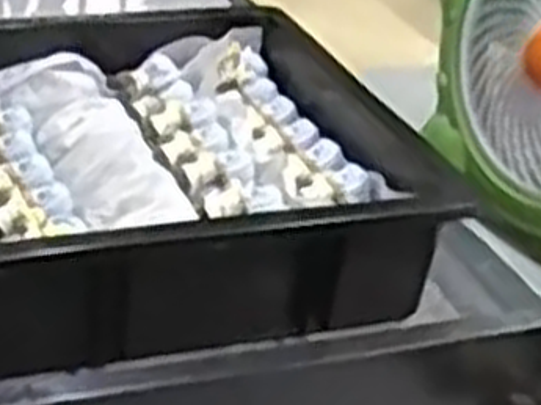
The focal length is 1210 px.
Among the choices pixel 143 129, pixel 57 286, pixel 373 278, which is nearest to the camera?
pixel 57 286

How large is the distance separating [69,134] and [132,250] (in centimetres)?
18.2

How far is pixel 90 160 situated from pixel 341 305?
17.6 cm

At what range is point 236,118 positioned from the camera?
0.805 meters

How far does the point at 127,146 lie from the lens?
72.1cm

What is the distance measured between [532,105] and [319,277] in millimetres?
203

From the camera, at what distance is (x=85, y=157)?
0.730 metres

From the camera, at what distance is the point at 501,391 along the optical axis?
2.076 ft

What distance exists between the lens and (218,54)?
843 millimetres

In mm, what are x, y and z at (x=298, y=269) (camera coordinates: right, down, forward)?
(15, 35, 637)

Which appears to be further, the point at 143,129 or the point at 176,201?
the point at 143,129

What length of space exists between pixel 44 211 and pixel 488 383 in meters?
0.258

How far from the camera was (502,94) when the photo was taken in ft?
2.618

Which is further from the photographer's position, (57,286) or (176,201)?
(176,201)

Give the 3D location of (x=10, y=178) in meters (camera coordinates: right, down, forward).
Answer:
(-0.151, -0.015, 0.701)

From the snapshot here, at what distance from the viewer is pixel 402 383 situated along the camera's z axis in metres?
0.660

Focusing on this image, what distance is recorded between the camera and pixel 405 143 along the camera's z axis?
0.762m

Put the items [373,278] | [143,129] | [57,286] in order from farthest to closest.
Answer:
[143,129] > [373,278] > [57,286]

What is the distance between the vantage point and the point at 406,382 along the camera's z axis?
0.661 m

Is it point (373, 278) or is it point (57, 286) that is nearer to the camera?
point (57, 286)

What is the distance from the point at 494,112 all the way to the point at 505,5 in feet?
0.227

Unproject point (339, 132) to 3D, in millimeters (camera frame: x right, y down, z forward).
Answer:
(43, -44, 791)

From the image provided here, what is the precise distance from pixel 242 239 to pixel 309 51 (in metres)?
0.273
